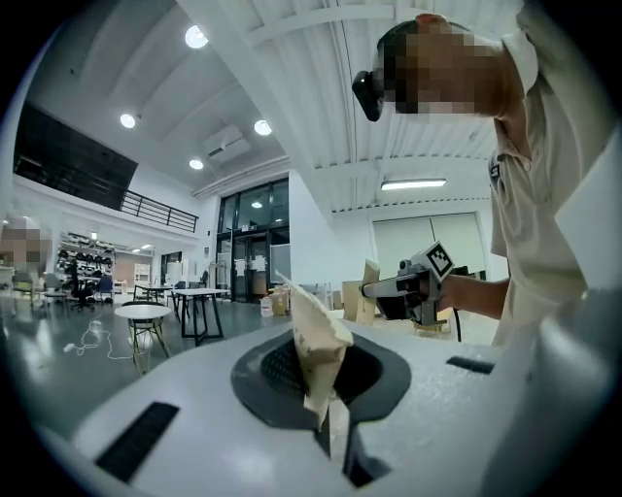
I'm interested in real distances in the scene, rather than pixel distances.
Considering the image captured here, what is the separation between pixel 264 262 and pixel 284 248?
2.934 feet

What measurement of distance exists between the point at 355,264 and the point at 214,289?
3.33 metres

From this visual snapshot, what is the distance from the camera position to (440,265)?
218mm

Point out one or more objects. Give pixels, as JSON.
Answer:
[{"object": "crumpled wrapper", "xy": [316, 348]}]

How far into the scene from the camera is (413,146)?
1.65 m

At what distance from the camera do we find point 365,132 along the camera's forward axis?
60.99 inches

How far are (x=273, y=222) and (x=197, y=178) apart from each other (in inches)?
177.86

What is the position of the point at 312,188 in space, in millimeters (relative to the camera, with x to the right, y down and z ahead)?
(24, -1003, 2463)

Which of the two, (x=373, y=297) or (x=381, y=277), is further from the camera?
(x=381, y=277)

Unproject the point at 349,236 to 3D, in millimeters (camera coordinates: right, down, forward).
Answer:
(1084, -274, 4068)

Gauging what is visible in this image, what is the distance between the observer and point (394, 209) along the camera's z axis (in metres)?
3.83

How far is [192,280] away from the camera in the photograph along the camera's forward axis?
16.370 ft

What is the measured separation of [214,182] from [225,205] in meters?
1.19

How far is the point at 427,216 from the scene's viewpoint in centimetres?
361.0

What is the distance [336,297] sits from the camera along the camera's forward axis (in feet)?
12.49

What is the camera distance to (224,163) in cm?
505.5

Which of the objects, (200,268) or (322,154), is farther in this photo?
(200,268)

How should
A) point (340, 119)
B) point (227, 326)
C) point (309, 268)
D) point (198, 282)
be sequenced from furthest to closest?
point (198, 282)
point (309, 268)
point (227, 326)
point (340, 119)
